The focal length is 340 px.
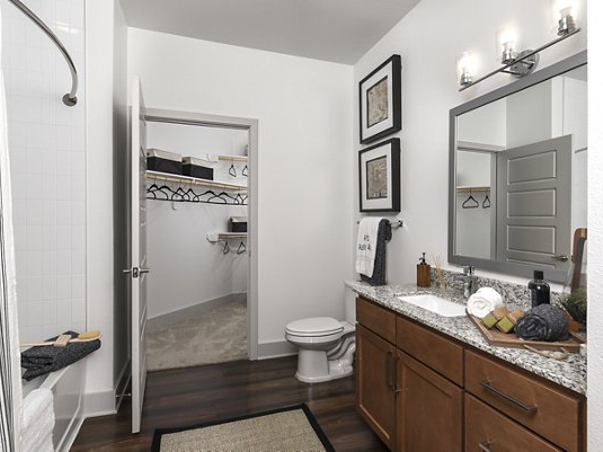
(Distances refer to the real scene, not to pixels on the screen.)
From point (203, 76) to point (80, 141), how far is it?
45.8 inches

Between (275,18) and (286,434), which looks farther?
(275,18)

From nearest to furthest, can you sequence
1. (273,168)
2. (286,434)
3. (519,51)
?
(519,51) < (286,434) < (273,168)

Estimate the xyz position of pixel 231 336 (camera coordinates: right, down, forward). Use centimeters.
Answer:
(-73, 115, 353)

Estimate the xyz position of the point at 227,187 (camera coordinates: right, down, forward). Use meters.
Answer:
(-1.01, -0.52, 4.61)

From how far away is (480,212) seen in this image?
1.84m

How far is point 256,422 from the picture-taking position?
6.64 ft

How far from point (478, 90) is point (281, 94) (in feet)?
5.57

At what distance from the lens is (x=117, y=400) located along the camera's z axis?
7.17 ft

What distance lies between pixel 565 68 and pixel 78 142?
2.55 meters

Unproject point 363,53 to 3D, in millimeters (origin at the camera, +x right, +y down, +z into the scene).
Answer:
(549, -1531, 3026)

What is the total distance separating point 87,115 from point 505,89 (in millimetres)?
2374

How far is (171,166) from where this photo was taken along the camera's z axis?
12.3ft

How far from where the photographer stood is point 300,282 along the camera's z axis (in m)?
3.12

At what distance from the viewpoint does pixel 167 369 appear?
108 inches

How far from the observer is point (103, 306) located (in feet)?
7.00

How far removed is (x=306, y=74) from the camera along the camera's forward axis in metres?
3.11

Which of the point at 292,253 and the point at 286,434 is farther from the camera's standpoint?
the point at 292,253

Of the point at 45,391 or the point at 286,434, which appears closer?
the point at 45,391

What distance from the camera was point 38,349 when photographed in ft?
5.77

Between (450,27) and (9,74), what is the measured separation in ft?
8.56

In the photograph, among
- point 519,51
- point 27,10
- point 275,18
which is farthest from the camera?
point 275,18

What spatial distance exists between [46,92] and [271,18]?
5.17 feet
